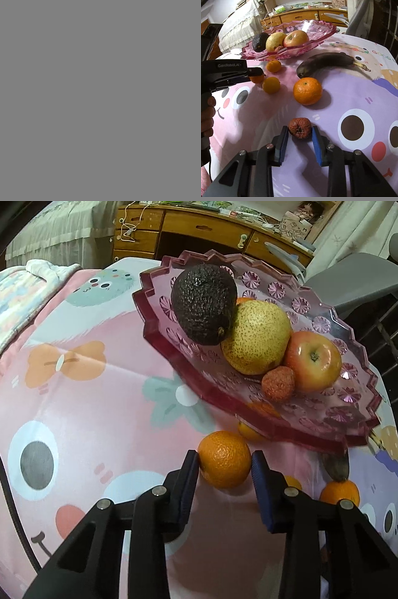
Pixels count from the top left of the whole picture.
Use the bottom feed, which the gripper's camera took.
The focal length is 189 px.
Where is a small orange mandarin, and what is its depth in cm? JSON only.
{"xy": [224, 464], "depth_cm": 11.1}
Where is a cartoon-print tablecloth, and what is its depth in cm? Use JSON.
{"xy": [79, 397], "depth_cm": 13.0}
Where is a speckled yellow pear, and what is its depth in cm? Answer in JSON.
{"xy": [257, 337], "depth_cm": 14.1}
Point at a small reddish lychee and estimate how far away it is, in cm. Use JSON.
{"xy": [278, 384], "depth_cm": 14.7}
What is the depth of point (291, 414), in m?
0.144
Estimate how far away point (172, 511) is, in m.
0.069
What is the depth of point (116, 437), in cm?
12.9
